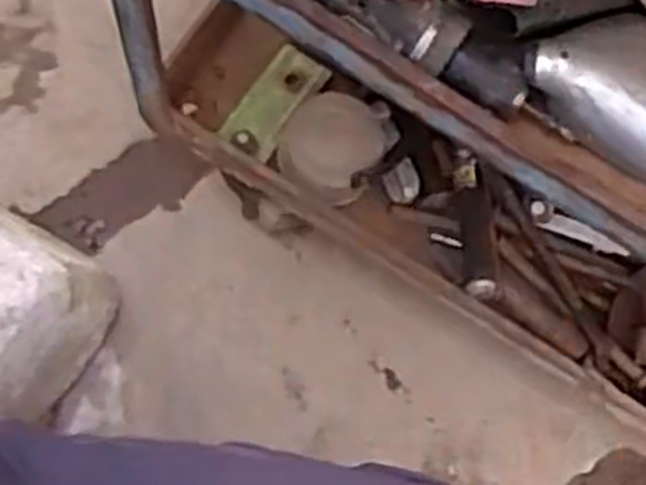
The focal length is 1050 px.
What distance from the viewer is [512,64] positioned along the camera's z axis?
59.9 cm

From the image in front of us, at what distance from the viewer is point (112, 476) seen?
0.63 meters

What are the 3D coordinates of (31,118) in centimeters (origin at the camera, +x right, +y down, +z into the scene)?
(-27.8, -11.8, 102.8)

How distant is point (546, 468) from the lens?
95.5cm

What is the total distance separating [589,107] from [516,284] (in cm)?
31.2

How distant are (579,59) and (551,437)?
48.5 cm

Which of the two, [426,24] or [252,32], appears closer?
[426,24]

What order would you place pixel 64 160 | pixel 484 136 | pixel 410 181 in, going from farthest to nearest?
pixel 64 160, pixel 410 181, pixel 484 136

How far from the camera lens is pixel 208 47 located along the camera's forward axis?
37.11 inches

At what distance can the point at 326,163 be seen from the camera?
2.861 ft

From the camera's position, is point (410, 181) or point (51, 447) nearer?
point (51, 447)

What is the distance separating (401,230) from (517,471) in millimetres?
250

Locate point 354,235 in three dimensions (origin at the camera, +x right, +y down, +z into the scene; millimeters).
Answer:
(27, -6, 892)

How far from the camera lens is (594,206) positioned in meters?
0.59

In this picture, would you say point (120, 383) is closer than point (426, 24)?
No

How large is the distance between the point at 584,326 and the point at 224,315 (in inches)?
12.89

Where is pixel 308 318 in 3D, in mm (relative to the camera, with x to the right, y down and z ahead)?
(-13, 71, 979)

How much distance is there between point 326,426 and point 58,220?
31.5 cm

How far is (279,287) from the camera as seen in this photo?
98.3cm

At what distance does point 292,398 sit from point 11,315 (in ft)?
0.86

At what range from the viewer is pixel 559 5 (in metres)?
0.61

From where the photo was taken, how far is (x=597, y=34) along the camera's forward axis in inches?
23.64

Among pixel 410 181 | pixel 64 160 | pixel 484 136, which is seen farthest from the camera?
pixel 64 160
